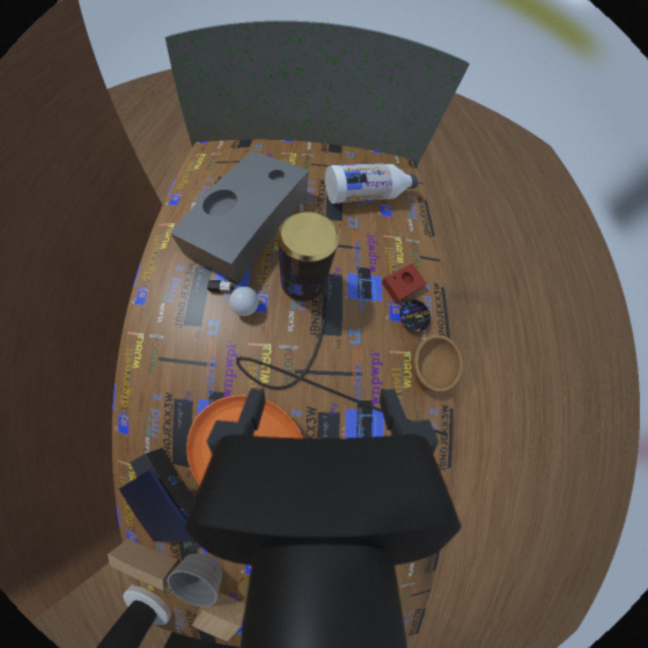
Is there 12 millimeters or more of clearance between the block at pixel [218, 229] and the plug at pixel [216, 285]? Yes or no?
No.
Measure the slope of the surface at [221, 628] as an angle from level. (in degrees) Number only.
0
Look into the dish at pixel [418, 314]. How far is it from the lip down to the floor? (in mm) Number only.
9
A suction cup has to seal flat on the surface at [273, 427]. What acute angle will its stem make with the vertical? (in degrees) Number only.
0
